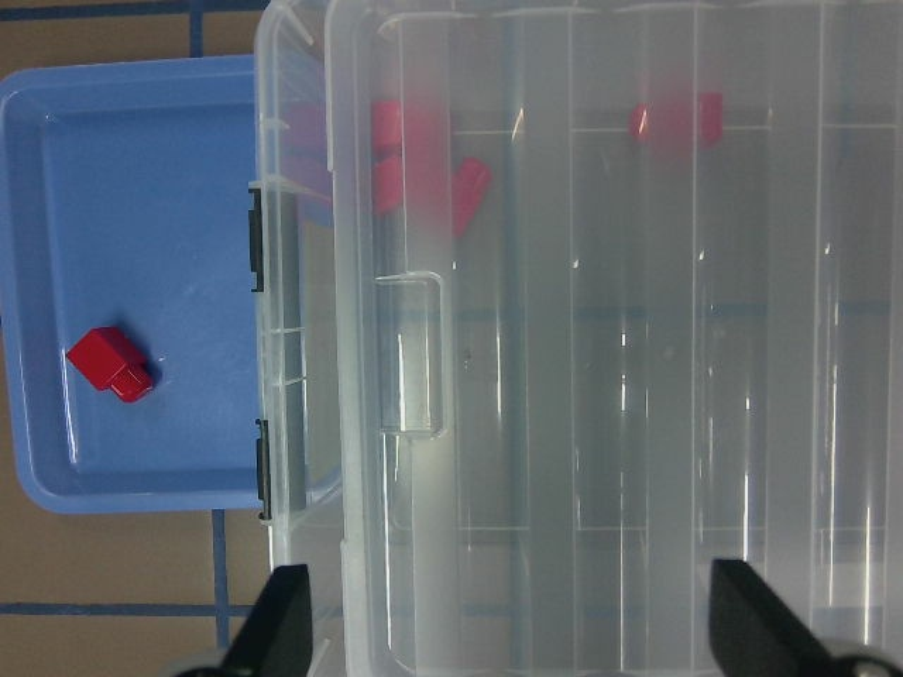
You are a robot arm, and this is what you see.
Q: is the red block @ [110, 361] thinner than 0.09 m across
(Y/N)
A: Y
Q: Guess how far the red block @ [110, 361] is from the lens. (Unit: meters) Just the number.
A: 0.479
